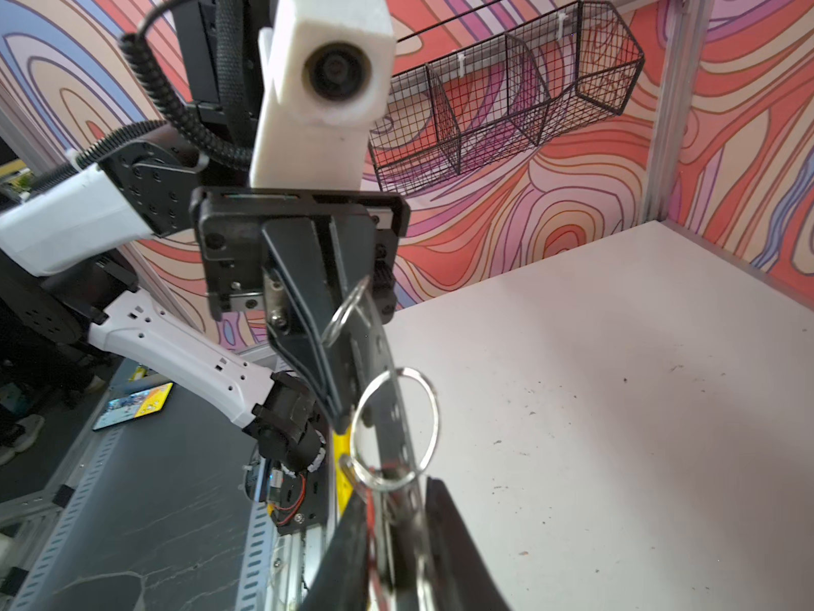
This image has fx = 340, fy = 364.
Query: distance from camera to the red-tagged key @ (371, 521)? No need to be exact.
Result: 8 cm
